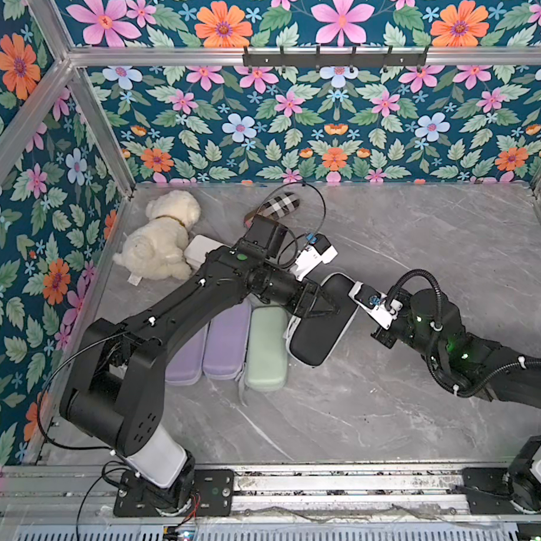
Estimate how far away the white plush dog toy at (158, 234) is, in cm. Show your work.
Opposite edges: (151, 277), (164, 190)
True size ≈ 22.2 cm
Size in pixels = √((164 − 151)² + (277 − 190)²) = 88 px
Focal length ≈ 430 px
Depth = focal length × true size ÷ size in pixels = 430 × 22.2 ÷ 88 = 108.5 cm
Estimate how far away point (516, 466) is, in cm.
66.6
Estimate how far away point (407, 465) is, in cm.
79.4
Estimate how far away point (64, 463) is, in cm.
79.6
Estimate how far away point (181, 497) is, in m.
0.663
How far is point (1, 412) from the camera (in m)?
0.786
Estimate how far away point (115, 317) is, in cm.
98.2
